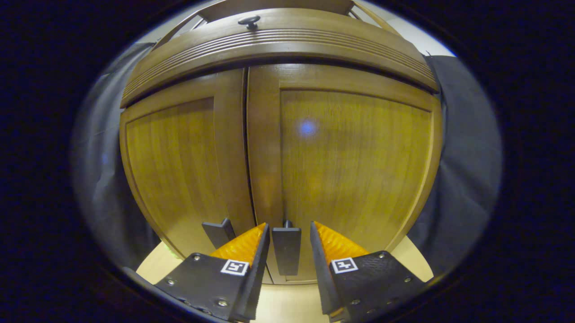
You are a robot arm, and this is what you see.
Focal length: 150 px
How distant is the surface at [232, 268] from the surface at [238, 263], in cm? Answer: 0.8 cm
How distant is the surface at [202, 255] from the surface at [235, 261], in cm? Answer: 2.2 cm
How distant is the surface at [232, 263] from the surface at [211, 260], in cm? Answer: 1.3 cm
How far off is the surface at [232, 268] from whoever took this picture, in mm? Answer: 57 mm
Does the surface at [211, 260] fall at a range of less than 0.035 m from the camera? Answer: No
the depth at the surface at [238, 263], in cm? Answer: 6.5 cm
